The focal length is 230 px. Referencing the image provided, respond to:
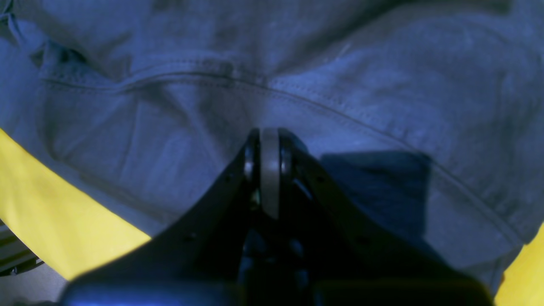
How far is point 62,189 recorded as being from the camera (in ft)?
0.518

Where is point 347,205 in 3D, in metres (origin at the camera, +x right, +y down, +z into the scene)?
(0.022, 0.016, 0.069)

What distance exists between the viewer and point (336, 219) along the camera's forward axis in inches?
2.51

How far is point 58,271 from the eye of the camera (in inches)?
6.68

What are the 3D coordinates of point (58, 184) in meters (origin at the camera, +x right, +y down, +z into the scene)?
(-0.147, 0.021, 0.158)

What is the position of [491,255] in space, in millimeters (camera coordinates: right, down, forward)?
(99, 46, 103)

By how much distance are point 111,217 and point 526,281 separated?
234 millimetres

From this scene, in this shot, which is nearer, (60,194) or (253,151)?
(253,151)

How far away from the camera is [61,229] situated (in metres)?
0.162

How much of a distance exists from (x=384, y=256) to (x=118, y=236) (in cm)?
16.5

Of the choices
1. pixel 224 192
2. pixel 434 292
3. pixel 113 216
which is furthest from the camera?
pixel 113 216

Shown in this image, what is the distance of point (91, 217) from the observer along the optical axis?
0.156m

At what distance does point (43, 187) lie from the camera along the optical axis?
0.526 feet

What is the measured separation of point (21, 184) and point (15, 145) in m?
0.028

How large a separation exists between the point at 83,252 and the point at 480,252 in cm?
23.4

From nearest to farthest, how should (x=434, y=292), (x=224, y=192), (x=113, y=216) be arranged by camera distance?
(x=434, y=292) → (x=224, y=192) → (x=113, y=216)

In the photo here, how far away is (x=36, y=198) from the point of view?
163 mm

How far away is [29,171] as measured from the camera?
6.32 inches

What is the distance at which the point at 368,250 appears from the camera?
5.3 centimetres

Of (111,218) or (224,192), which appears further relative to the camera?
(111,218)

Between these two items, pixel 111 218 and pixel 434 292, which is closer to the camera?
pixel 434 292

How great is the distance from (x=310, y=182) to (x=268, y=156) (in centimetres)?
2.2
